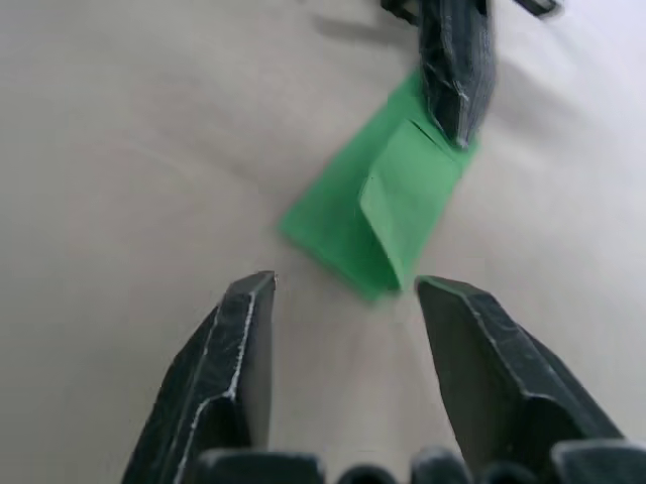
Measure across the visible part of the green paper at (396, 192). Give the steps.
Real span ≈ 4.3 cm
Opposite edges: (344, 147), (434, 224)
Span in pixels = √((434 - 344)² + (224 - 147)²) = 118 px
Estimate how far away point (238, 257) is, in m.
0.110
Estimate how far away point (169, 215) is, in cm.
10.8
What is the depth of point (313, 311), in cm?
10.9
